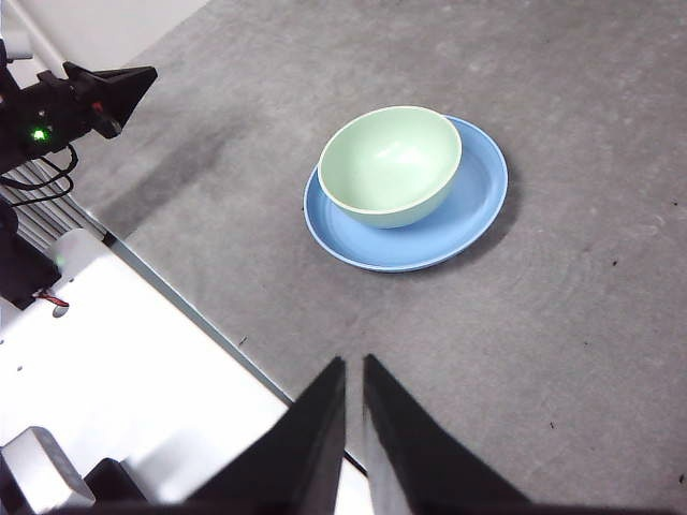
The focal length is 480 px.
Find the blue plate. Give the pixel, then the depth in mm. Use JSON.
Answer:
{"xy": [472, 209], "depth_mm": 456}

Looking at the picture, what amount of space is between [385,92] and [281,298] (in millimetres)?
295

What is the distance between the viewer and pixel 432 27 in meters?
0.64

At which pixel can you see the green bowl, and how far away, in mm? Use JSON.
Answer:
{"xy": [390, 165], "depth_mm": 502}

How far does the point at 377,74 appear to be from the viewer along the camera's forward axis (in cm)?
61.4

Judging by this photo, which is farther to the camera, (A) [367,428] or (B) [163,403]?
(B) [163,403]

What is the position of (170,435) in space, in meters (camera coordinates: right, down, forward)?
(-0.153, 0.151, 0.411)

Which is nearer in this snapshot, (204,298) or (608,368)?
(608,368)

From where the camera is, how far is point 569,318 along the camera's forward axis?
0.38 metres

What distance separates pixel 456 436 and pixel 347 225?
8.73 inches

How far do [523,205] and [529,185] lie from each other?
0.03 metres

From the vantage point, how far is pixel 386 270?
16.82 inches

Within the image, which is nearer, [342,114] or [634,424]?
[634,424]

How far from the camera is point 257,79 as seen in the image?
67.2 centimetres

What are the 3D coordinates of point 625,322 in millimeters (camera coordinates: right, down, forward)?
(209, 51, 373)

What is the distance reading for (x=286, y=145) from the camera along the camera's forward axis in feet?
1.91

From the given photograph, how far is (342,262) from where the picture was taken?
47.0 cm

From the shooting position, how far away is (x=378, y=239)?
1.522ft

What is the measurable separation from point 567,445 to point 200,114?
579 mm
